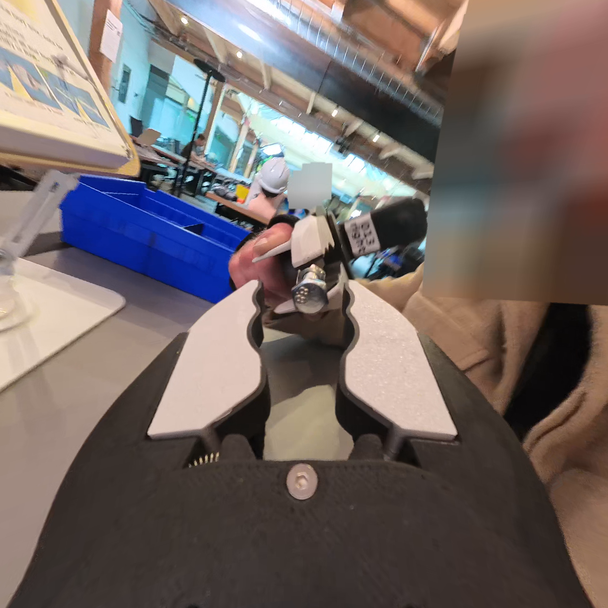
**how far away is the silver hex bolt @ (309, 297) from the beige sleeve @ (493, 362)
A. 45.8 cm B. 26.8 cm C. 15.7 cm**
B. 26.8 cm

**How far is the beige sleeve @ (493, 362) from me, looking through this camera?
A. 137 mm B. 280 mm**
B. 280 mm

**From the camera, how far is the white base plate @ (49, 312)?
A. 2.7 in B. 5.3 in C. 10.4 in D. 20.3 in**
C. 10.4 in

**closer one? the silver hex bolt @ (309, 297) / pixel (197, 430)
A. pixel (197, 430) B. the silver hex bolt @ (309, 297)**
A. pixel (197, 430)

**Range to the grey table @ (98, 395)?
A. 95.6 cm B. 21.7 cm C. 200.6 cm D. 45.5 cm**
B. 21.7 cm

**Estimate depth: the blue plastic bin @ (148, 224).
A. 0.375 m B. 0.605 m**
A. 0.375 m

